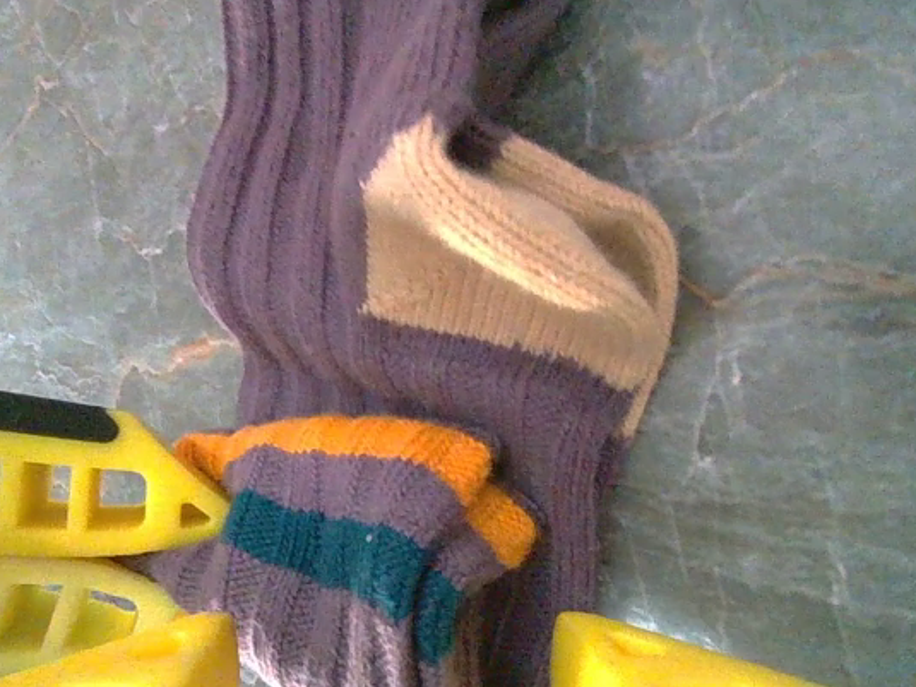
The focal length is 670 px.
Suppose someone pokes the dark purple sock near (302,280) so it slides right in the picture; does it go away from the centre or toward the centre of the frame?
toward the centre

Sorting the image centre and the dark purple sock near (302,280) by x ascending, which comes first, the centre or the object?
the object

